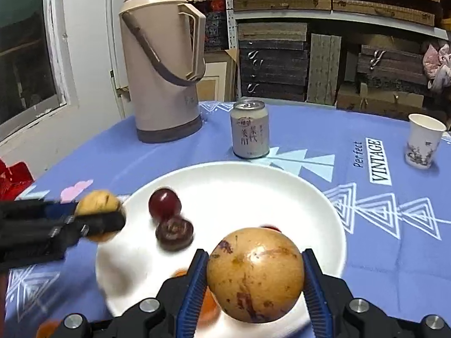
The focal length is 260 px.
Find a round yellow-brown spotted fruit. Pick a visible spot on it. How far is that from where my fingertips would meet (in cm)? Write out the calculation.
Where the fingertips would meet: pixel (255, 263), depth ≈ 12.9 cm
Round yellow-brown spotted fruit: pixel (255, 273), depth ≈ 9.5 cm
Ahead = object depth - fingertip depth = 9.5 - 12.9 = -3.4 cm
Right of the fingertips ≈ 0.0 cm
Down from the fingertips ≈ -0.6 cm
Straight-line distance = √(ahead² + right² + down²) = √((-3.4)² + 0.0² + (-0.6)²) = 3.5 cm
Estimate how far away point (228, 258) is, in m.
0.10
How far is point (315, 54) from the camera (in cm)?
121.2
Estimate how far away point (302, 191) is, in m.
0.31
